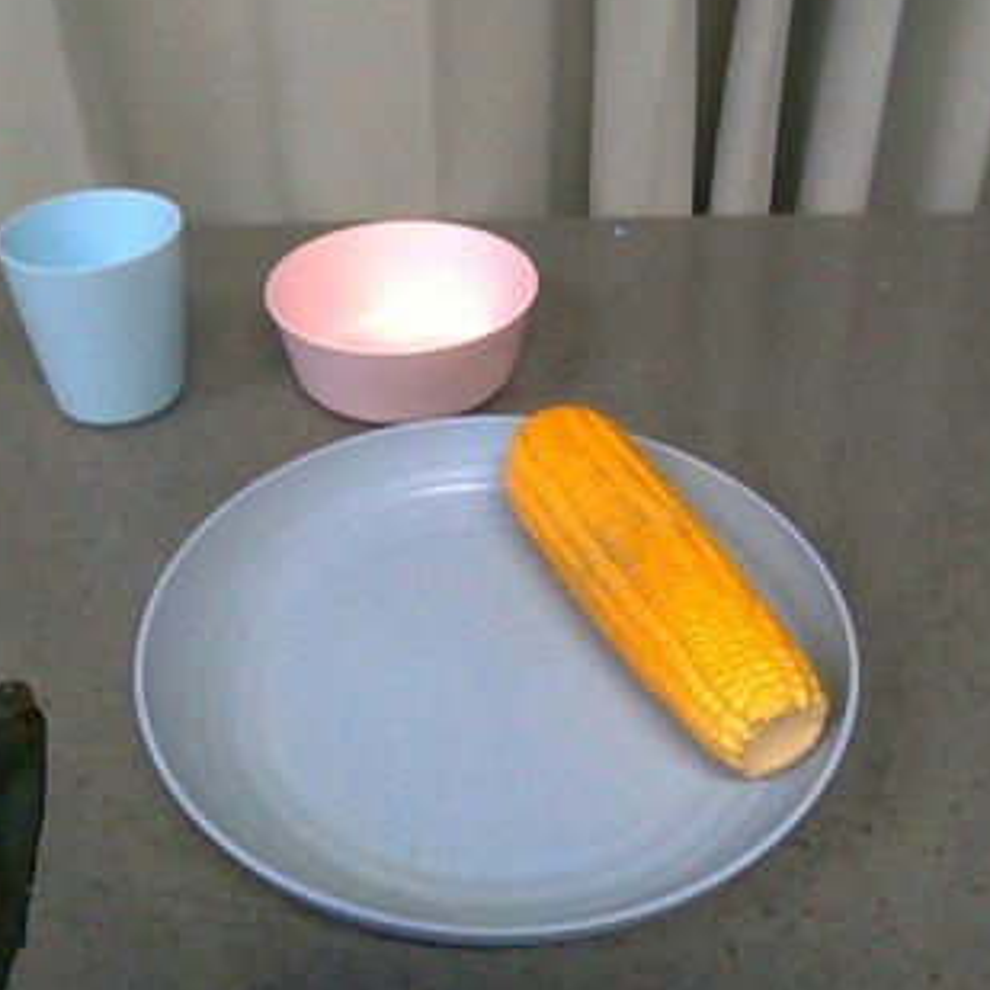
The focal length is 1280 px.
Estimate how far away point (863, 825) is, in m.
0.37
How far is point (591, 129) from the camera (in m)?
0.73
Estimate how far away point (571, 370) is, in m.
0.59
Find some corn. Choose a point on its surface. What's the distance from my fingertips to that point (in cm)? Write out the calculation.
Where the fingertips would meet: pixel (562, 711), depth ≈ 10.0 cm
Corn: pixel (671, 581), depth ≈ 39.3 cm
Ahead = object depth - fingertip depth = 39.3 - 10.0 = 29.3 cm
Right of the fingertips ≈ 5.6 cm
Down from the fingertips ≈ 2.6 cm
Distance = √(ahead² + right² + down²) = √(29.3² + 5.6² + 2.6²) = 29.9 cm
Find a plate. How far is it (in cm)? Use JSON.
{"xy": [370, 700], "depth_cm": 41.1}
